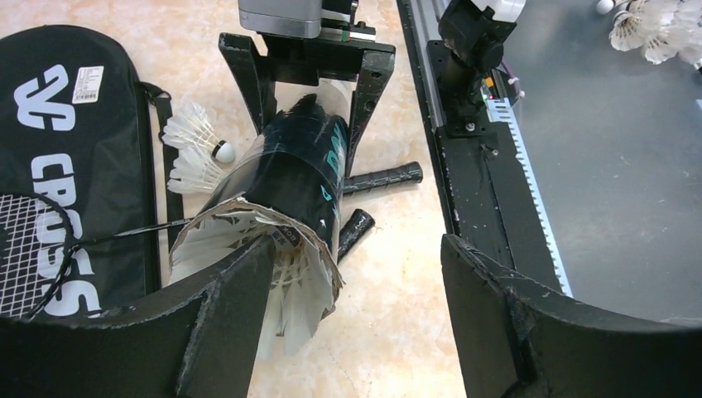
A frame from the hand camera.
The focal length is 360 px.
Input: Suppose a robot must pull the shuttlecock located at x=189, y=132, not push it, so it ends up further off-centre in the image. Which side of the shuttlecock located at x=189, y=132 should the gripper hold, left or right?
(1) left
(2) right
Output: 1
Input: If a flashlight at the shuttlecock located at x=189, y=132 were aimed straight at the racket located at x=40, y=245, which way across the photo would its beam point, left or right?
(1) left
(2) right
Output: 1
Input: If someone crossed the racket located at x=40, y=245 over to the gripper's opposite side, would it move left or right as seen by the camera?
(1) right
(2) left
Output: 1
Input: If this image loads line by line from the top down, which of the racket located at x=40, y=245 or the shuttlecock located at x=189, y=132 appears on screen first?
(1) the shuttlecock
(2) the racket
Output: 1
